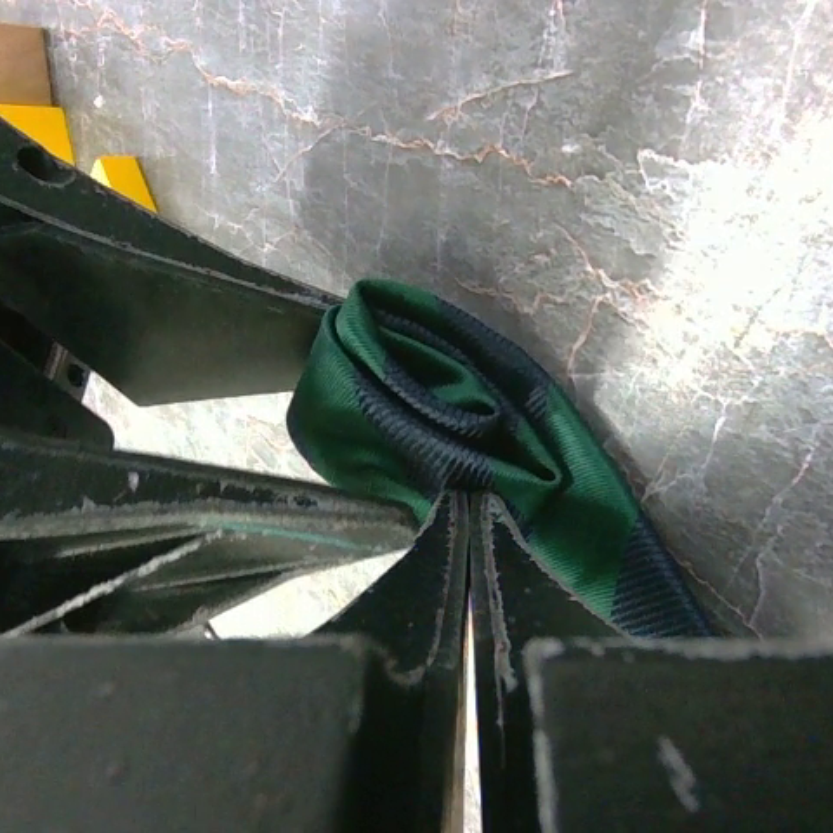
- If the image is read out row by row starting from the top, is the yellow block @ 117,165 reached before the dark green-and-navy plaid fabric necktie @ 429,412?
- Yes
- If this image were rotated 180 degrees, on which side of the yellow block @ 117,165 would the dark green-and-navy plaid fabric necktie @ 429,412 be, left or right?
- Left
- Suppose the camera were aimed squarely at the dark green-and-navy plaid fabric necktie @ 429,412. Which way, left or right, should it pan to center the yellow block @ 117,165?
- Left
